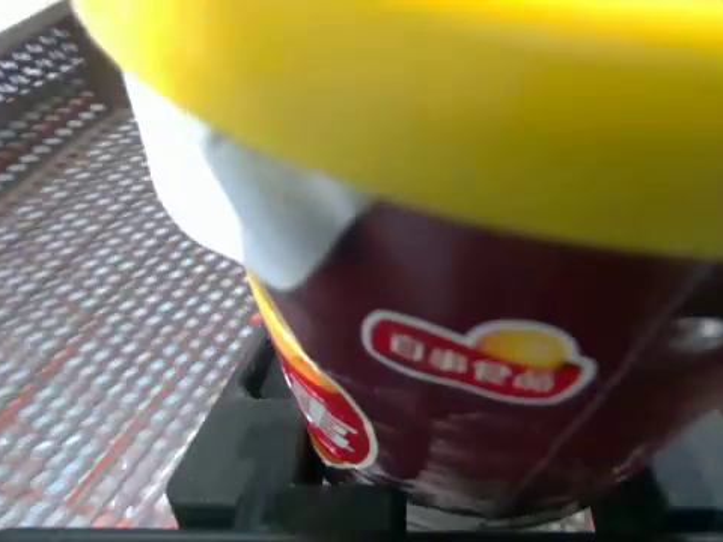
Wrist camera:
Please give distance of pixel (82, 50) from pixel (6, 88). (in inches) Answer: Estimated: 2 in.
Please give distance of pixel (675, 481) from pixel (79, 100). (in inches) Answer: Estimated: 17 in.
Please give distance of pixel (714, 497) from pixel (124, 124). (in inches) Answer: Estimated: 17 in.
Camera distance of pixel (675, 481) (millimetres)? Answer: The camera is 67 mm from pixel (675, 481).
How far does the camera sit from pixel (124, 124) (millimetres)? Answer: Around 406 mm.
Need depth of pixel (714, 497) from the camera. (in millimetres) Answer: About 65 mm from the camera.
